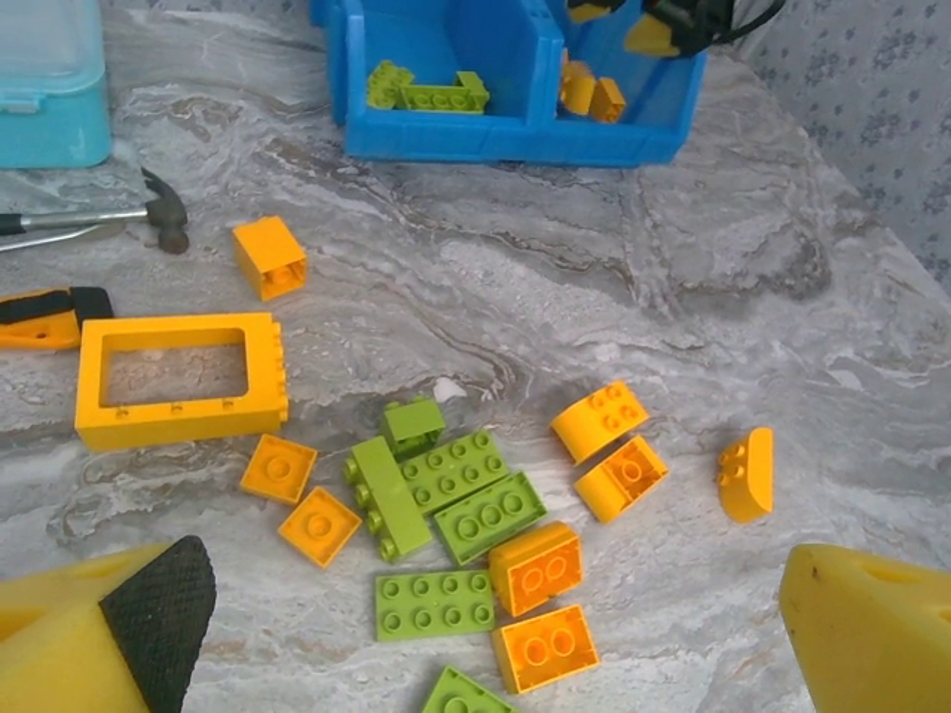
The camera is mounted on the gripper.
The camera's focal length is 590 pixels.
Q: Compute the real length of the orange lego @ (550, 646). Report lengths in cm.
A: Roughly 5.2 cm.
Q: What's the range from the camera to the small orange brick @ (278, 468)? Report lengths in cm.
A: Roughly 32.3 cm.
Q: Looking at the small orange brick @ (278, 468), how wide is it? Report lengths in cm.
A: Roughly 3.2 cm.
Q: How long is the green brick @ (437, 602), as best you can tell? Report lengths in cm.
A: Roughly 6.2 cm.
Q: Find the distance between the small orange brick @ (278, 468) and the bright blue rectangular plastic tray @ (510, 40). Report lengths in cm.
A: Roughly 37.9 cm.
